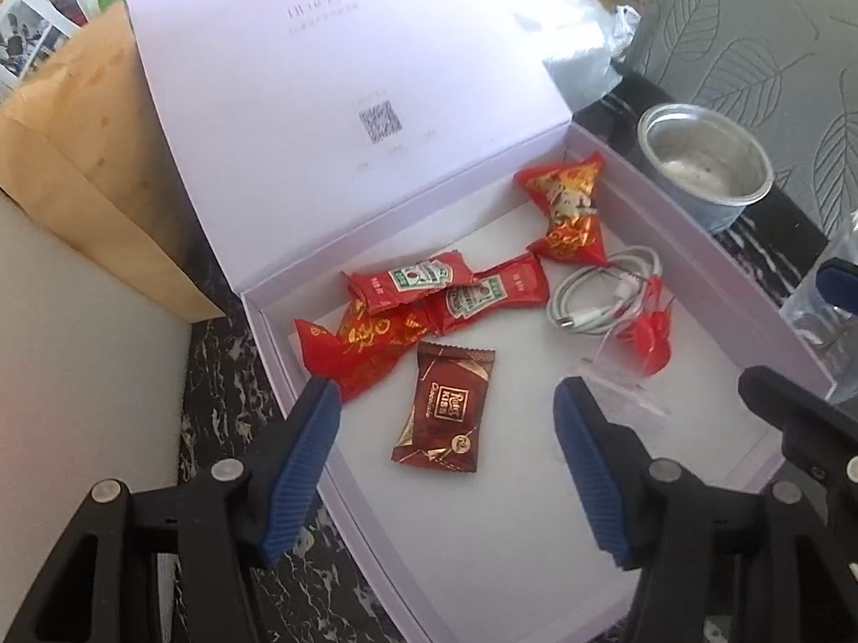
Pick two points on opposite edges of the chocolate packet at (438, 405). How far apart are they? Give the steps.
Physical size ≈ 3.5 cm
Edges: (413, 401), (481, 413)
Apparent size = √((481 - 413)² + (413 - 401)²) = 69 px
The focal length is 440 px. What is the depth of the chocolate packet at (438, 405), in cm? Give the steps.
Depth = focal length × physical size / apparent size = 440 × 3.5 / 69 = 22.3 cm
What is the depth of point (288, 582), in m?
0.178
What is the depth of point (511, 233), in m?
0.284
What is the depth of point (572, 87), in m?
0.295
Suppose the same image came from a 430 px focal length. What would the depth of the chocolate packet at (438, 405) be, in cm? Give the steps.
Depth = focal length × physical size / apparent size = 430 × 3.5 / 69 = 21.8 cm
